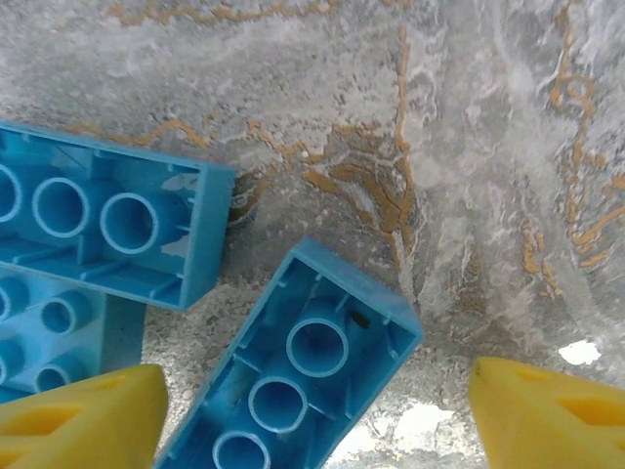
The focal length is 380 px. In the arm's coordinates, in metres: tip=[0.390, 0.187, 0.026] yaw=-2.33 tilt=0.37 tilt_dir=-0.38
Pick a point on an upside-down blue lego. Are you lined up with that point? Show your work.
Upside-down blue lego: pixel (303, 370)
Going straight down, the gripper lands at: (318, 379)
Error right in the picture ≈ -0.001 m
Error up in the picture ≈ 0.009 m
Picture right, in the arm's axes = (cos(yaw), sin(yaw)) = (cos(-2.33), sin(-2.33)) = (-0.688, -0.725)
Picture up, in the arm's axes = (-sin(yaw), cos(yaw)) = (0.725, -0.688)
Move = error right × picture right + error up × picture up = -0.001 × (-0.688, -0.725) + 0.009 × (0.725, -0.688) = (0.007, -0.005) m
Target = tip + move = (0.390, 0.187) + (0.007, -0.005) = (0.397, 0.182) m
Distance to move = √(0.007² + (-0.005)²) = 0.009 m
Lined up (within 0.02 m)? 0.009 < 0.02, so yes
